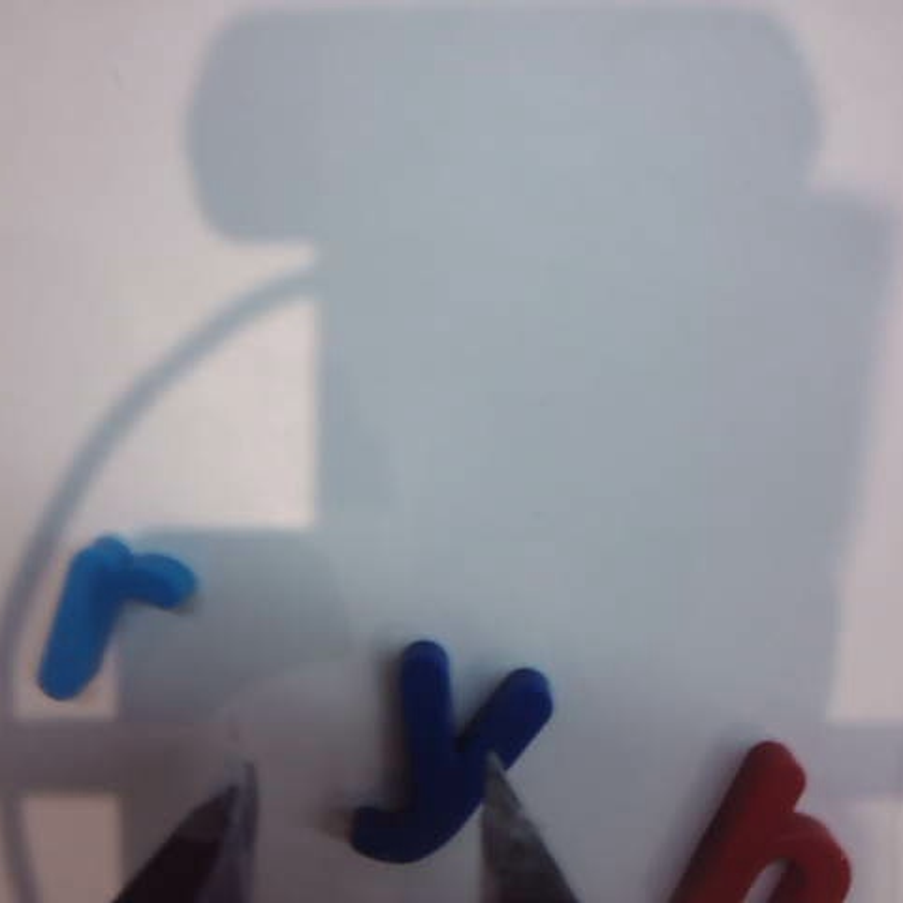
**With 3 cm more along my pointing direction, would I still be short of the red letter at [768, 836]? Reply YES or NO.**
NO

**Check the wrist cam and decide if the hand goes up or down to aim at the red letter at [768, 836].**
down

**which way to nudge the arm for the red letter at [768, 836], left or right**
right

